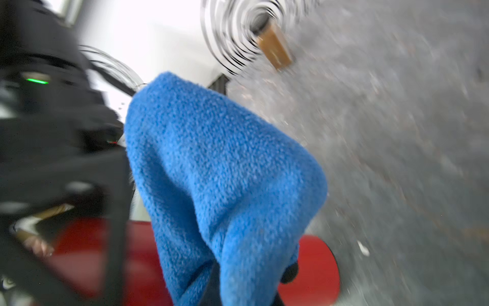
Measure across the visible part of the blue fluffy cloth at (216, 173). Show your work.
Actual size ≈ 8.4 cm
Edges: (165, 280), (248, 110)
Apparent size = √((248 − 165)² + (280 − 110)²) = 189 px
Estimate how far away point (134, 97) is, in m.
0.066
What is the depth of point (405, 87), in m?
0.214
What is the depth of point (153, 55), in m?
0.538
